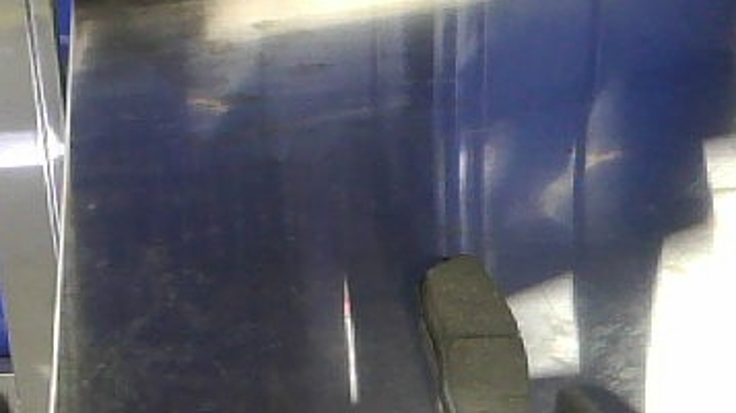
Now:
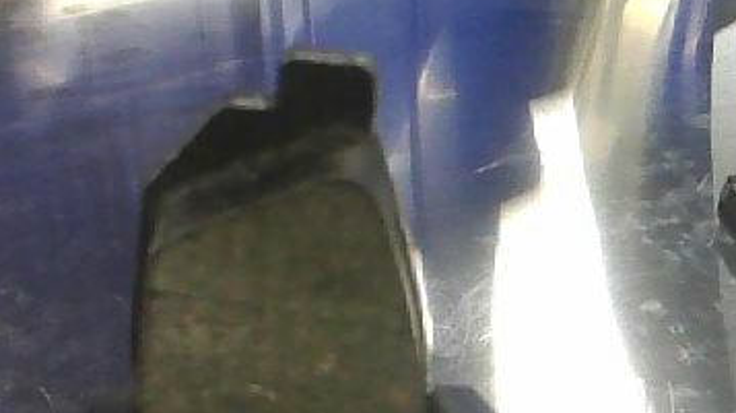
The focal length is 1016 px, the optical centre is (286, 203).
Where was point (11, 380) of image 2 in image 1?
[188, 353]
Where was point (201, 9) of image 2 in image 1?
[377, 32]
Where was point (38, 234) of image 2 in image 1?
[219, 224]
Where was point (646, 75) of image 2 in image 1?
out of view
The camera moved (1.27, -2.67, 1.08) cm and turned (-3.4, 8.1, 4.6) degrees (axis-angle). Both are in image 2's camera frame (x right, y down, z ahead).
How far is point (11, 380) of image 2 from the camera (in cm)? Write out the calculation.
In image 1: (188, 353)
Lens distortion: small
Corrected for the turn = (188, 353) rotated by (3.4, -8.1, -4.6) degrees = (52, 308)
Parallax in y = 308 - 380 = -72 px
Pixels from centre = 308 - 203 = 105 px
Depth = (focal length * move down - pixels from centre * move ahead) / parallax = (1016 * (-2.67) - 105 * 1.08) / (-72) = (-2712.72 - 113.4) / (-72) = -2826.12 / (-72) = 39.3 cm
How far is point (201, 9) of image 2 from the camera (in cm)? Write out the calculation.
In image 1: (377, 32)
Lens distortion: small
Corrected for the turn = (377, 32) rotated by (3.4, -8.1, -4.6) degrees = (217, -31)
Parallax in y = -31 - 9 = -40 px
Pixels from centre = -31 - 203 = -234 px
Depth = (focal length * move down - pixels from centre * move ahead) / parallax = (1016 * (-2.67) - (-234) * 1.08) / (-40) = (-2712.72 - (-252.72)) / (-40) = -2460 / (-40) = 61.5 cm
